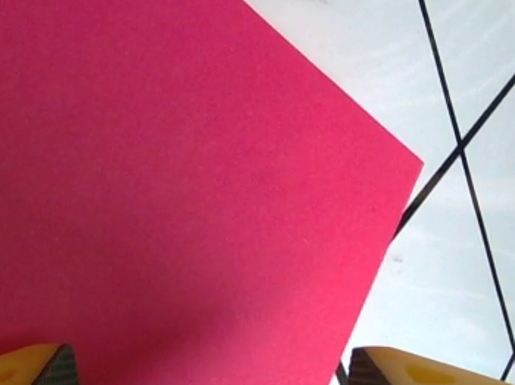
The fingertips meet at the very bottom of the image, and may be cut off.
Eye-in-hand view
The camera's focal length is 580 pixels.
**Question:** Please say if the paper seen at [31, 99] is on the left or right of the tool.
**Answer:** Left.

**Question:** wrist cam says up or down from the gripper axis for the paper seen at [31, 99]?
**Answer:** Up.

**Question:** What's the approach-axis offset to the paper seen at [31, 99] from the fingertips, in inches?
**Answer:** 1.1 in.

